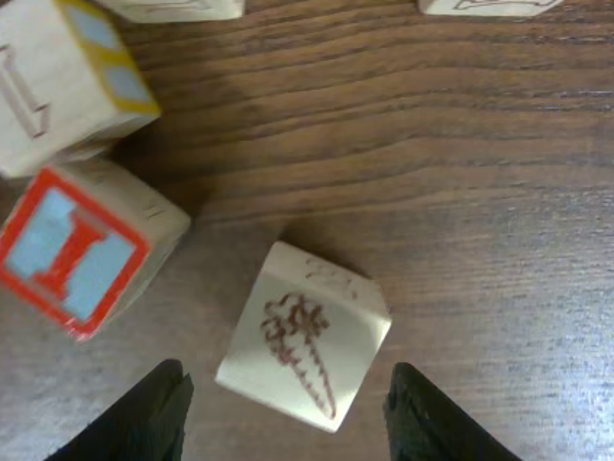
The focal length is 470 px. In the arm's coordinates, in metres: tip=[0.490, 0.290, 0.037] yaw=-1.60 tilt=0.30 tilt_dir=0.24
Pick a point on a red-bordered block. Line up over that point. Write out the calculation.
Red-bordered block: at (67, 252)
Spot straight below the gripper: (286, 368)
Offset right in the image ≈ -0.048 m
Offset up in the image ≈ 0.025 m
Image right, in the arm's axes = (cos(yaw), sin(yaw)) = (cos(-1.60), sin(-1.60)) = (-0.029, -1.000)
Image up, in the arm's axes = (-sin(yaw), cos(yaw)) = (1.000, -0.029)
Move = offset right × image right + offset up × image up = -0.048 × (-0.029, -1.000) + 0.025 × (1.000, -0.029) = (0.026, 0.047) m
New position = tip + move = (0.490, 0.290) + (0.026, 0.047) = (0.516, 0.337) m
Length of the move = √(0.026² + 0.047²) = 0.054 m
Lined up to begin with (within 0.02 m)? 0.054 ≥ 0.02, so no
